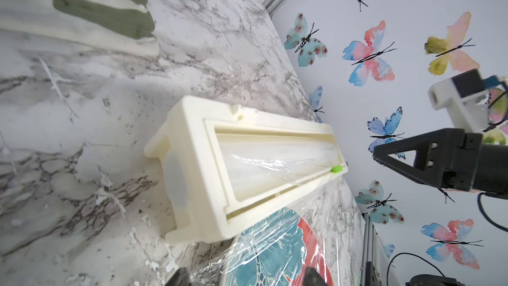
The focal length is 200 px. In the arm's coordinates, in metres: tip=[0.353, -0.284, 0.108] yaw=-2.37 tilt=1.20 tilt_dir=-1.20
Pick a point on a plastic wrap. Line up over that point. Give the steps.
Plastic wrap: pixel (255, 274)
Where the gripper would land: (157, 283)
Offset right in the image ≈ 0.098 m
Offset up in the image ≈ 0.011 m
Image right, in the arm's axes = (cos(yaw), sin(yaw)) = (cos(-2.37), sin(-2.37)) = (-0.717, -0.697)
Image up, in the arm's axes = (-sin(yaw), cos(yaw)) = (0.697, -0.717)
Move = offset right * image right + offset up * image up = 0.098 * (-0.717, -0.697) + 0.011 * (0.697, -0.717) = (-0.063, -0.076) m
New position = tip + move = (0.353, -0.284) + (-0.063, -0.076) = (0.290, -0.360) m
Distance to move = sqrt((-0.063)^2 + (-0.076)^2) = 0.099 m
Lined up before the move (within 0.02 m)? 0.099 >= 0.02, so no
